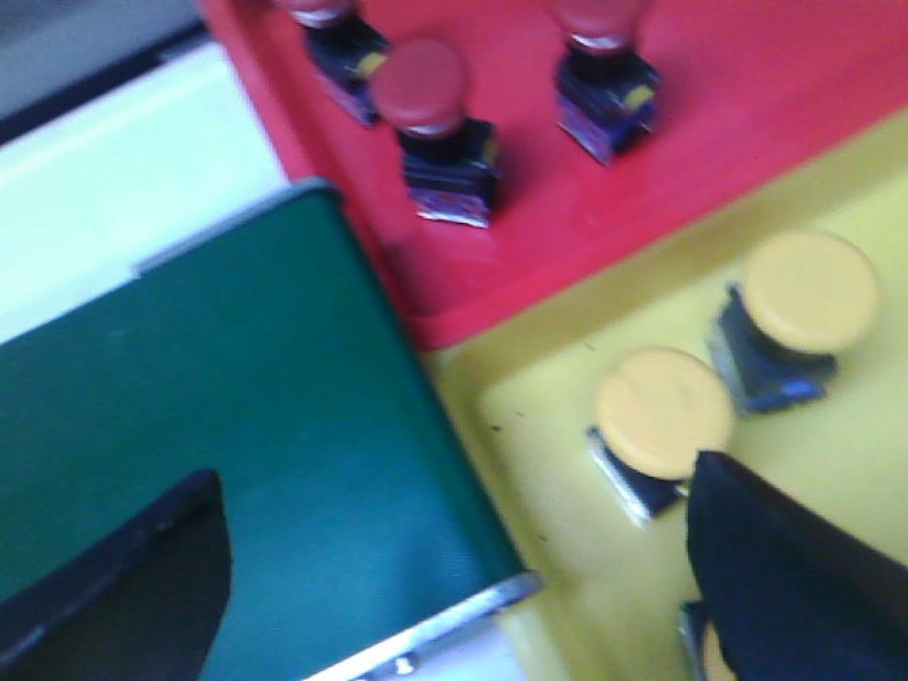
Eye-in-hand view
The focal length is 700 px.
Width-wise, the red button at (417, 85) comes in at 36 mm.
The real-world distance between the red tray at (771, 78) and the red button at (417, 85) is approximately 174 mm.
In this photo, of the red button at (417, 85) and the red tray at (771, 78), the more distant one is the red tray.
